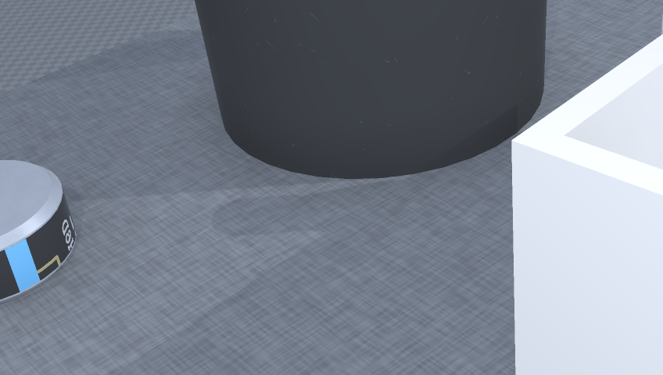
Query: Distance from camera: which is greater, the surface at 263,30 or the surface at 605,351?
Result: the surface at 263,30
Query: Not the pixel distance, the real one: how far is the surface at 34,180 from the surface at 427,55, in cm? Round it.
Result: ~20 cm
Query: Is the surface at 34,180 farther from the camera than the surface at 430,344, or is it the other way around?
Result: the surface at 34,180
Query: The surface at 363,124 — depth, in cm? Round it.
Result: ~51 cm
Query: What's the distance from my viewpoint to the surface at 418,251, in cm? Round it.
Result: ~47 cm
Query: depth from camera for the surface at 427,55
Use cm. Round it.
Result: ~49 cm
